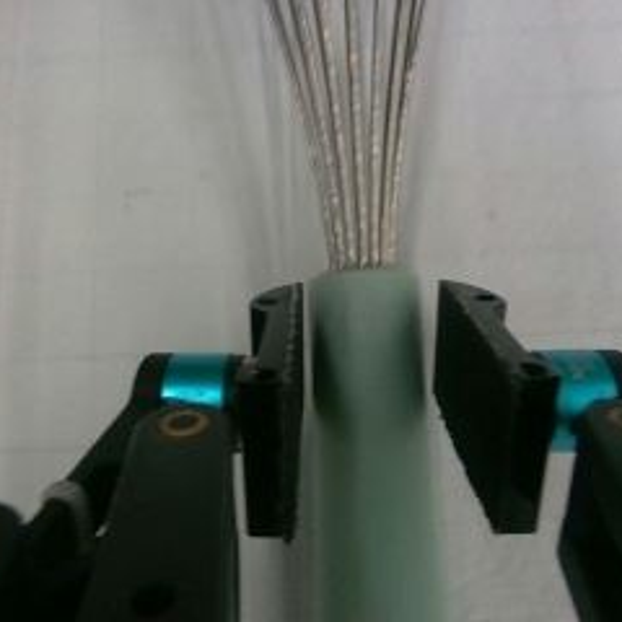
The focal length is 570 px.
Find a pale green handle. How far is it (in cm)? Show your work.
Pixel: (377, 550)
Edge pixels: (317, 450), (426, 443)
Span in the image = √((426 − 317)² + (450 − 443)²) = 109 px
Physical span ≈ 1.7 cm
Distance from the camera = focal length × physical span / span in the image = 570 × 1.7 / 109 = 8.9 cm
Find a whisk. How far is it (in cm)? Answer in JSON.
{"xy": [384, 485], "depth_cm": 8.4}
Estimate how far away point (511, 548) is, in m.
0.118
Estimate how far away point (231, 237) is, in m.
0.135
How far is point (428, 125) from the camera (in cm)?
14.0
